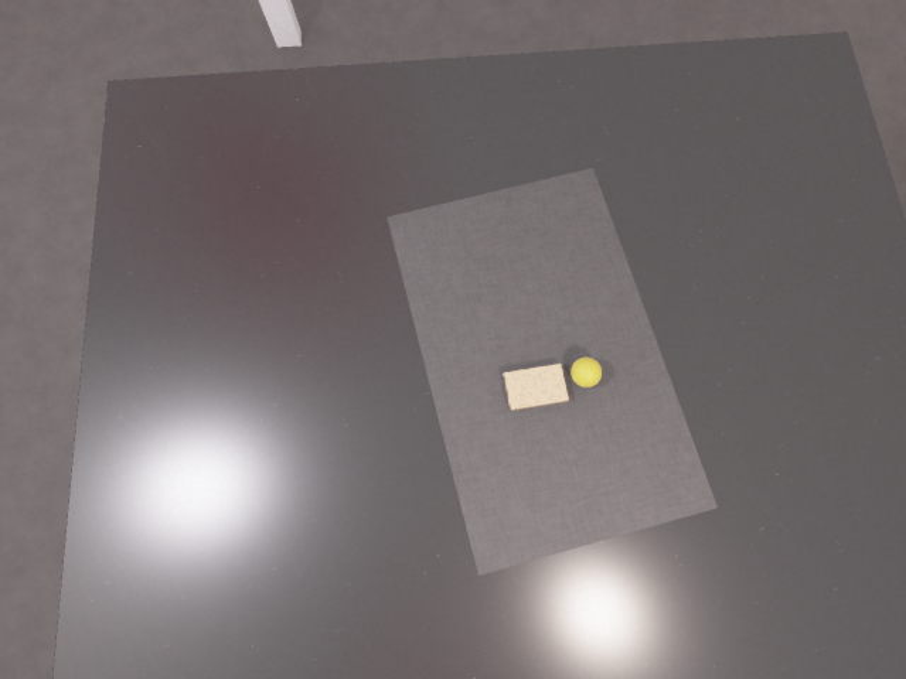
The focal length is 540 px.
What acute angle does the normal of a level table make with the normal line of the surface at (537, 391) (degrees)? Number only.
0
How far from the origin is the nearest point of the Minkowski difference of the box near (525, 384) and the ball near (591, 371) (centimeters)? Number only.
1.0
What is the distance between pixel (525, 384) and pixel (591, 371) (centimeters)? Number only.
8.6
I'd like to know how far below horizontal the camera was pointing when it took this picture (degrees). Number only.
76
